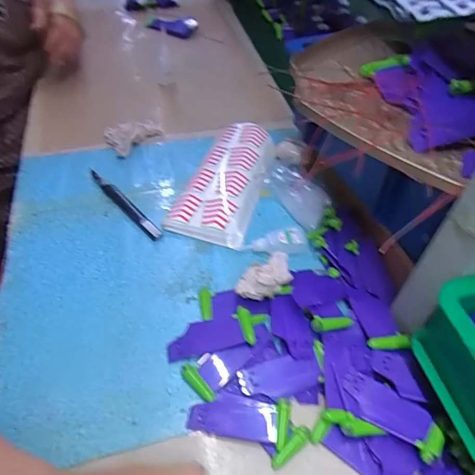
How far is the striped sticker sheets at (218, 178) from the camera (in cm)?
56.7
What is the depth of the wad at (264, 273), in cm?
44.9
